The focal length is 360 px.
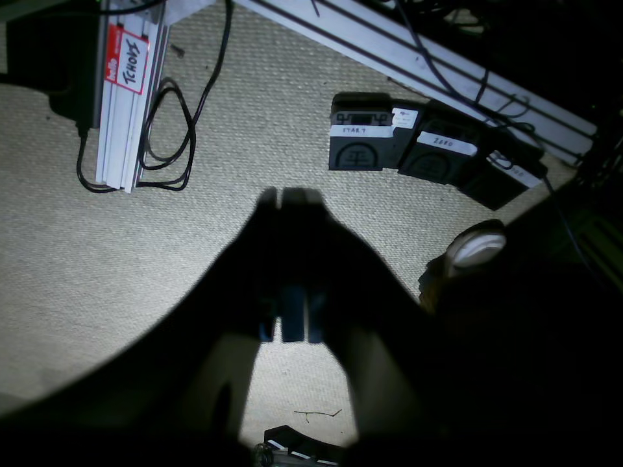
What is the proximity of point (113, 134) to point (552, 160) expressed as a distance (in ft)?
2.30

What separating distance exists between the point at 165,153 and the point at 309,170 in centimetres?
25.8

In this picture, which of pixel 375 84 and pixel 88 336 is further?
pixel 88 336

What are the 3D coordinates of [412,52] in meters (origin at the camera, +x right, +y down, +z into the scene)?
(0.132, -0.238, 0.471)

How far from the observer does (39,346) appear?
1.02 meters

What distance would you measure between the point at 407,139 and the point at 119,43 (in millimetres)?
432

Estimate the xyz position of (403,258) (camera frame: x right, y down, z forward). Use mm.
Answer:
(204, 55, 795)

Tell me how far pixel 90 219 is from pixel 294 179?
439mm

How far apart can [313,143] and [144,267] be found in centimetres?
49.7

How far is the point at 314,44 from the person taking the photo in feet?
1.70

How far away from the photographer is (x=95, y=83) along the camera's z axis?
0.49 m

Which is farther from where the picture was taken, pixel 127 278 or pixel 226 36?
pixel 127 278

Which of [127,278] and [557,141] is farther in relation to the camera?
[127,278]

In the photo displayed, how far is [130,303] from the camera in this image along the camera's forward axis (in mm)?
898

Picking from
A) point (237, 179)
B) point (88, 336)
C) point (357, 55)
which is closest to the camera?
point (357, 55)

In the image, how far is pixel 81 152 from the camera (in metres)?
0.63

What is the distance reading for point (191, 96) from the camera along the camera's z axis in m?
0.56

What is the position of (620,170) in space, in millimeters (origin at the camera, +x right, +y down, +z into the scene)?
(475, -96, 557)

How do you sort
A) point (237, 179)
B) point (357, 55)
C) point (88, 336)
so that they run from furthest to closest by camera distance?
point (88, 336), point (237, 179), point (357, 55)

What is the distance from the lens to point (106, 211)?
712 millimetres

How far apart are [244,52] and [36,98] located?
36.3 centimetres

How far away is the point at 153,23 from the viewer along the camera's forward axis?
44.4cm

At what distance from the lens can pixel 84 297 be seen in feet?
2.89
